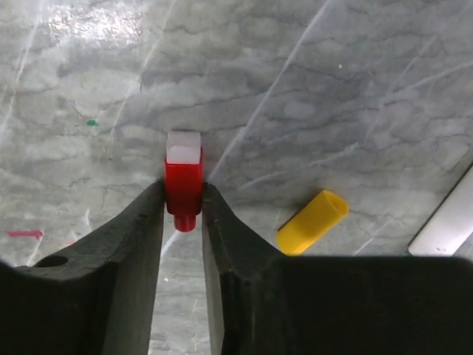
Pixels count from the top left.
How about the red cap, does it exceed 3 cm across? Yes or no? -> No
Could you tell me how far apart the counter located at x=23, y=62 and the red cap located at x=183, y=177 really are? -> 6.6 cm
